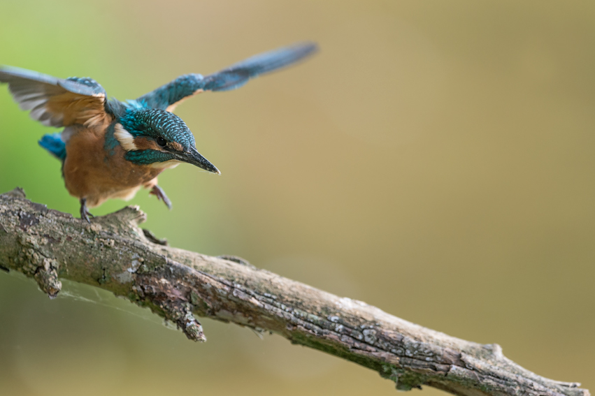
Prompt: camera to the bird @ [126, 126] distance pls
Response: 12.2 in.

